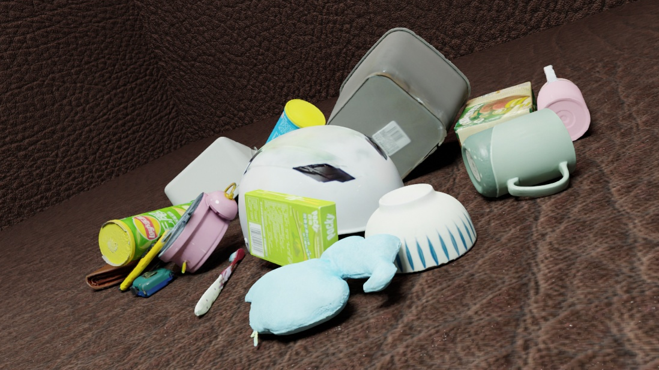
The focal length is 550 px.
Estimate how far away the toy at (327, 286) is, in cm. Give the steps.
Edges: (249, 318), (399, 250)
True size across the line of sight ~ 16.0 cm
Size in pixels = sqrt((399 - 249)**2 + (318 - 250)**2) = 165 px
Depth = focal length * true size / size in pixels = 550 * 16.0 / 165 = 53.3 cm
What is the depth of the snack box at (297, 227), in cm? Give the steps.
Edges: (247, 229), (337, 229)
True size across the line of sight ~ 10.8 cm
Size in pixels = 337 - 247 = 90 px
Depth = focal length * true size / size in pixels = 550 * 10.8 / 90 = 66.0 cm
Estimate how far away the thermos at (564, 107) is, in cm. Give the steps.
Edges: (547, 65), (575, 140)
True size across the line of sight ~ 12.3 cm
Size in pixels = sqrt((575 - 547)**2 + (140 - 65)**2) = 80 px
Depth = focal length * true size / size in pixels = 550 * 12.3 / 80 = 84.6 cm
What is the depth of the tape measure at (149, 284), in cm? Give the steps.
Edges: (133, 293), (170, 269)
True size across the line of sight ~ 6.5 cm
Size in pixels = sqrt((170 - 133)**2 + (293 - 269)**2) = 44 px
Depth = focal length * true size / size in pixels = 550 * 6.5 / 44 = 81.2 cm
